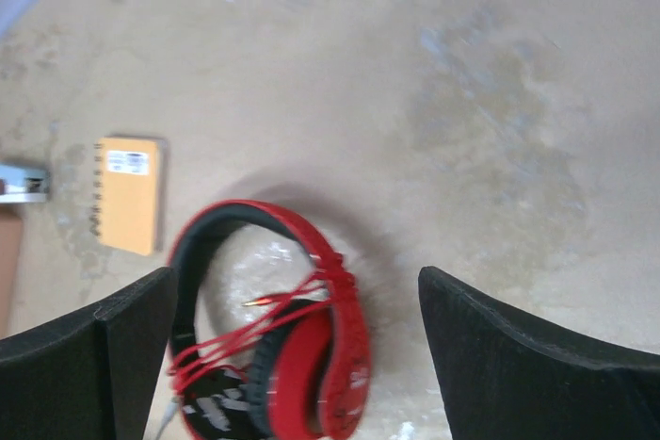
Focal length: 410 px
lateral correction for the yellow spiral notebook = left
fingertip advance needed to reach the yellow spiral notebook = 17 centimetres
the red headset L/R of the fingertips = left
